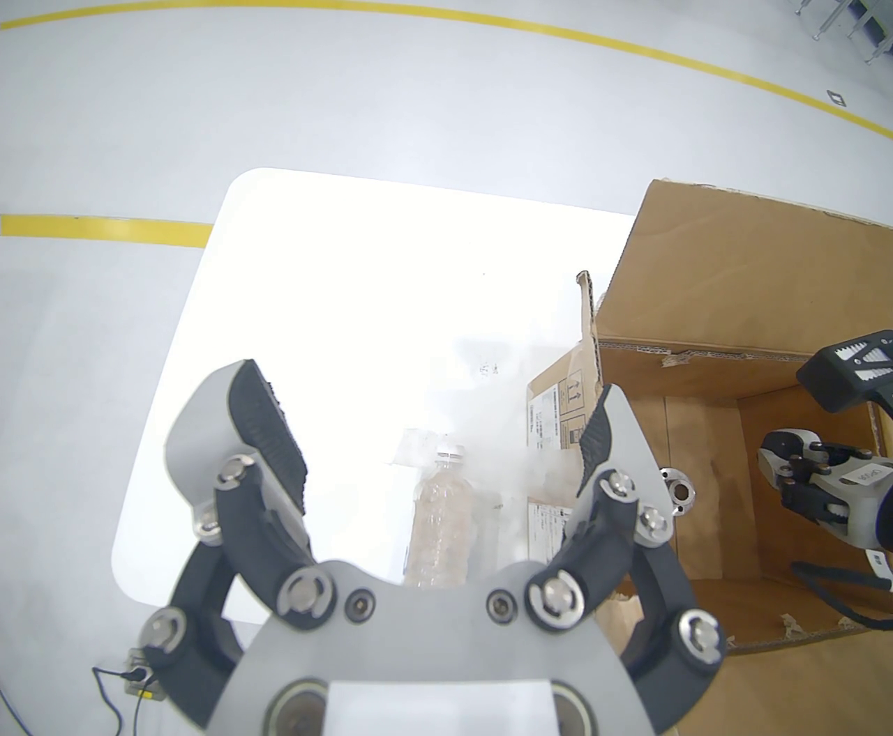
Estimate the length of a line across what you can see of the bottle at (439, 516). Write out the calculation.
Actual size ≈ 6.4 cm
Endpoints: (415, 513), (472, 521)
Apparent size = √((472 - 415)² + (521 - 513)²) = 58 px
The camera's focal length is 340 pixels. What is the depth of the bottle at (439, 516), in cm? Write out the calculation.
Depth = focal length × actual size / apparent size = 340 × 6.4 / 58 = 37.5 cm
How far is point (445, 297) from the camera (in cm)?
45.5
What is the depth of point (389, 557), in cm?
36.5
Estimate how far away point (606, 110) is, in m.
1.405
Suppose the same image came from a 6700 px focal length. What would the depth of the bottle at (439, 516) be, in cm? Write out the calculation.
Depth = focal length × actual size / apparent size = 6700 × 6.4 / 58 = 739.3 cm
